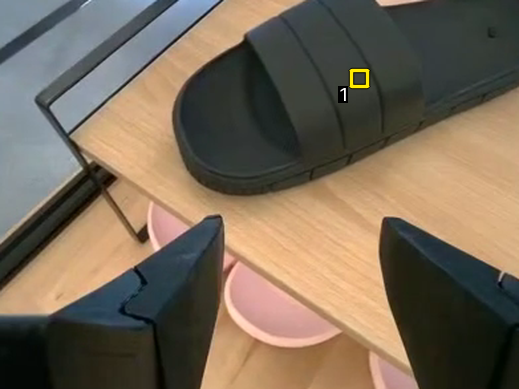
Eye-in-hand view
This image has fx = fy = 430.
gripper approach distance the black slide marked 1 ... 4.7 inches
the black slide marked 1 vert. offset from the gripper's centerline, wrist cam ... Up: 0.9 inches
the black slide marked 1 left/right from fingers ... Right: 1.5 inches
